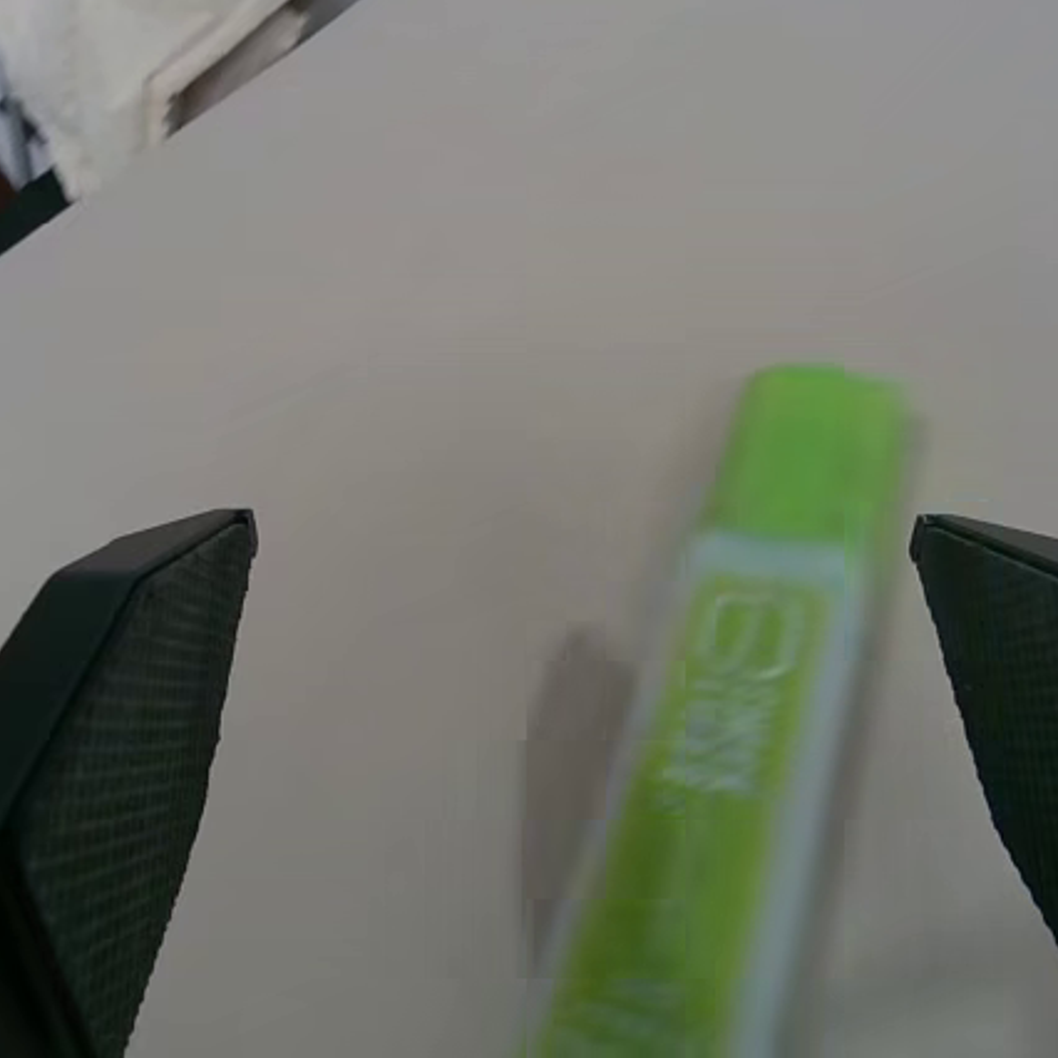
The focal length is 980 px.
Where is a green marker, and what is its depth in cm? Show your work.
Position in the image: (738, 726)
Opposite edges: (636, 701), (838, 754)
Span in the image = sqrt((838 - 636)^2 + (754 - 701)^2) = 209 px
Actual span: about 2.7 cm
Distance from the camera = focal length * actual span / span in the image = 980 * 2.7 / 209 = 12.7 cm
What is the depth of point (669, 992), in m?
0.109
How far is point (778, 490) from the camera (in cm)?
14.8
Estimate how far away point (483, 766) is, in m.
0.142
